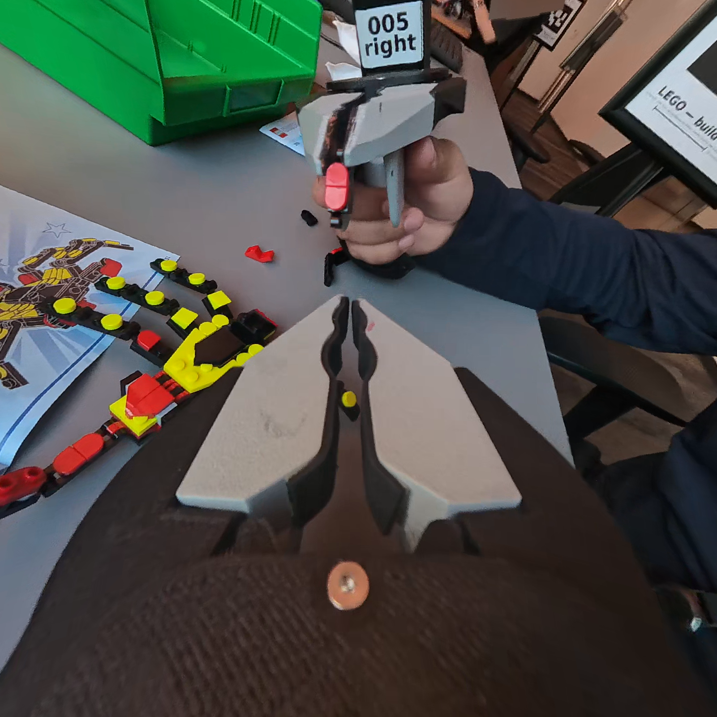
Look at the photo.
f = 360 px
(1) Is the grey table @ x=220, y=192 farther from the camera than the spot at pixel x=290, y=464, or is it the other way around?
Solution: grey table @ x=220, y=192
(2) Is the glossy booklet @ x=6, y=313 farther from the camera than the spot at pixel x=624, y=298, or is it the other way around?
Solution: spot at pixel x=624, y=298
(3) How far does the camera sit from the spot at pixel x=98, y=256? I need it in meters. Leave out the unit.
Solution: 0.190
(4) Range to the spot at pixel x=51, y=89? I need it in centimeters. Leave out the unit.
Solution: 25.1
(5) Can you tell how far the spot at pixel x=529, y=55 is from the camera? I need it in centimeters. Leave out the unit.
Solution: 266.8
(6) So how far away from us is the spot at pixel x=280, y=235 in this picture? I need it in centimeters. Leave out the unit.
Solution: 26.5
